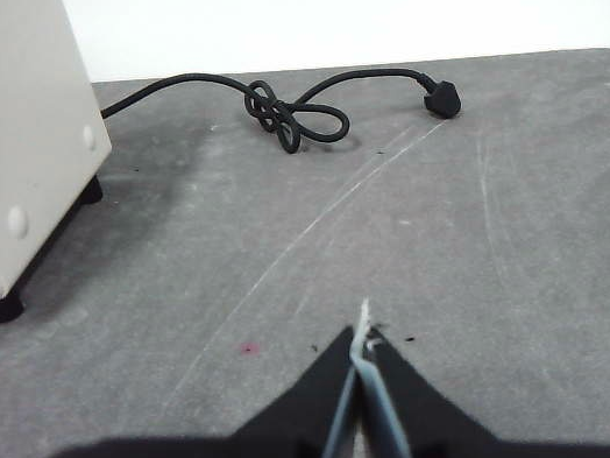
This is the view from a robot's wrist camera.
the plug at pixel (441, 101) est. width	1.3 in
